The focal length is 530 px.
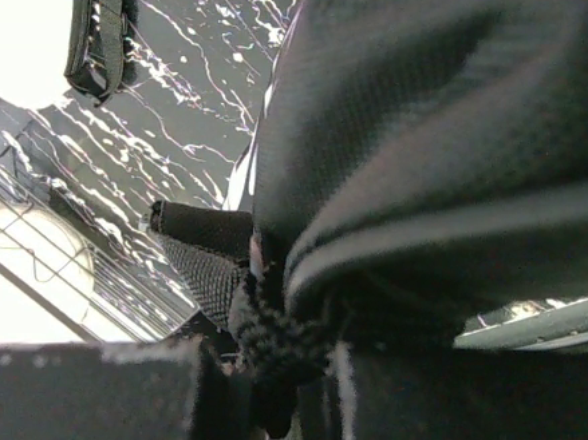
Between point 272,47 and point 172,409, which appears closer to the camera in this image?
point 172,409

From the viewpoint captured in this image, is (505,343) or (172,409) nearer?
(172,409)

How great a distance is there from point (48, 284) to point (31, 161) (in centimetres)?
14.6

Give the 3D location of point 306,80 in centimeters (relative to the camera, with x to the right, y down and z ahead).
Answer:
(0.2, -2.4, 8.8)

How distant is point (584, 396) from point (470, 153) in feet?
0.132

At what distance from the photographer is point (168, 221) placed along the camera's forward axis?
0.424 feet

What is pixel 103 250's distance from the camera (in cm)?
67.5

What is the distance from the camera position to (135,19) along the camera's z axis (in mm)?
349

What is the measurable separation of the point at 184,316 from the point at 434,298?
0.642 m

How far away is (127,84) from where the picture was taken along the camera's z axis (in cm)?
40.5

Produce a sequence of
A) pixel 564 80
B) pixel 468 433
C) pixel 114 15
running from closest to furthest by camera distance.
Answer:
pixel 468 433 < pixel 564 80 < pixel 114 15

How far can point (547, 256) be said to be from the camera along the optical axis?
66 millimetres

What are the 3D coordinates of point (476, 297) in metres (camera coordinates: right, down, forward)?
(0.026, 0.011, 0.077)

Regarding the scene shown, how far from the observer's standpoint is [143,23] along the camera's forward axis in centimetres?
34.7

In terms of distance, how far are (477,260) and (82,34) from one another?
37.7 centimetres

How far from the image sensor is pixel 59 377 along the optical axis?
3.4 cm

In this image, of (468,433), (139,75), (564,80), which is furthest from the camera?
(139,75)

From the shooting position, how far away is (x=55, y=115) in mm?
498

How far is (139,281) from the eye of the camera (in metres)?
0.687

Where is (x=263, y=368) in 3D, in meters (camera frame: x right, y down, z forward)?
(-0.005, 0.024, 0.086)

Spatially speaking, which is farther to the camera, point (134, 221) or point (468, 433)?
point (134, 221)

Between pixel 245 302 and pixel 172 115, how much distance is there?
0.335 m

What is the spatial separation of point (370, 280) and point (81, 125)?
1.544 feet
